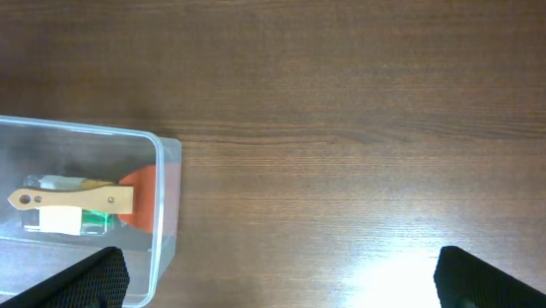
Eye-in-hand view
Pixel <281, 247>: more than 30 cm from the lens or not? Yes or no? yes
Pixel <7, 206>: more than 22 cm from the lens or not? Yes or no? yes
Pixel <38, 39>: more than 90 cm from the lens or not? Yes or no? no
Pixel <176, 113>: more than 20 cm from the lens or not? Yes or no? yes
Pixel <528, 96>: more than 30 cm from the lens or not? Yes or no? yes
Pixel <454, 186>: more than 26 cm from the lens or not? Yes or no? yes
